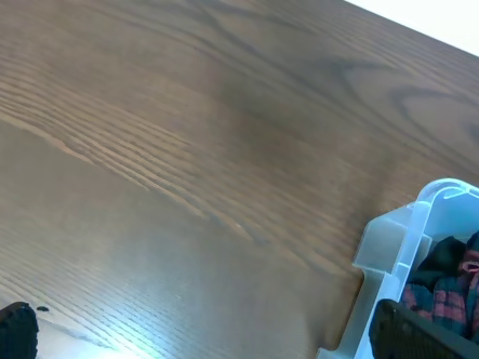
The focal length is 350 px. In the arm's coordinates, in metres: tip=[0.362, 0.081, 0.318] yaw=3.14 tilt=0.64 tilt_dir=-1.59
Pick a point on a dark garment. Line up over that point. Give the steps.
Dark garment: pixel (478, 298)
Spot straight below the gripper: (189, 274)
Offset right in the picture ≈ 0.271 m
Offset up in the picture ≈ -0.017 m
Picture right, in the arm's axes = (cos(yaw), sin(yaw)) = (cos(3.14), sin(3.14)) = (-1.000, 0.002)
Picture up, in the arm's axes = (-sin(yaw), cos(yaw)) = (-0.002, -1.000)
Move = offset right * picture right + offset up * picture up = 0.271 * (-1.000, 0.002) + (-0.017) * (-0.002, -1.000) = (-0.271, 0.018) m
New position = tip + move = (0.362, 0.081) + (-0.271, 0.018) = (0.091, 0.099) m
Length of the move = sqrt((-0.271)^2 + 0.018^2) = 0.272 m
Lined up to begin with (within 0.02 m)? 0.272 >= 0.02, so no
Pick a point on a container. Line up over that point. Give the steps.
Container: pixel (454, 210)
Spot straight below the gripper: (189, 274)
Offset right in the picture ≈ 0.250 m
Offset up in the picture ≈ 0.065 m
Picture right, in the arm's axes = (cos(yaw), sin(yaw)) = (cos(3.14), sin(3.14)) = (-1.000, 0.002)
Picture up, in the arm's axes = (-sin(yaw), cos(yaw)) = (-0.002, -1.000)
Move = offset right * picture right + offset up * picture up = 0.250 * (-1.000, 0.002) + 0.065 * (-0.002, -1.000) = (-0.250, -0.065) m
New position = tip + move = (0.362, 0.081) + (-0.250, -0.065) = (0.112, 0.016) m
Length of the move = sqrt((-0.250)^2 + (-0.065)^2) = 0.258 m
Lined up to begin with (within 0.02 m)? 0.258 >= 0.02, so no
